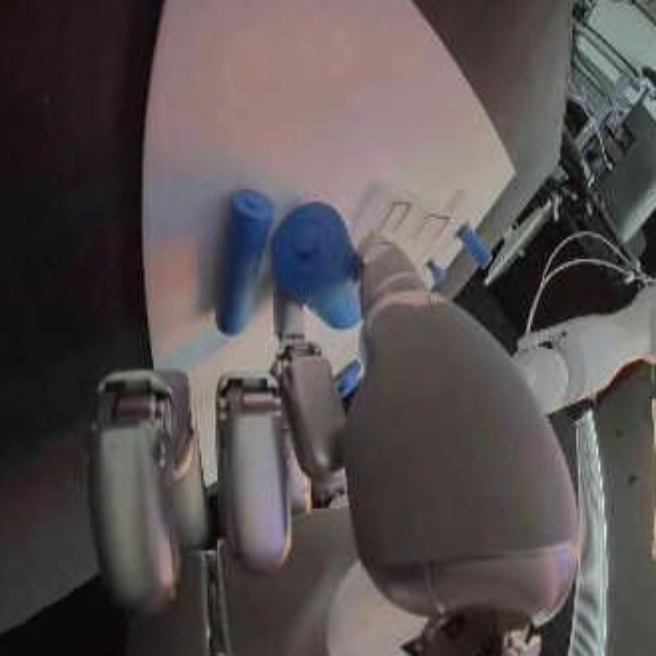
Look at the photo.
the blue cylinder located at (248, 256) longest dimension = 0.047 m.
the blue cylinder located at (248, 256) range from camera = 0.083 m.
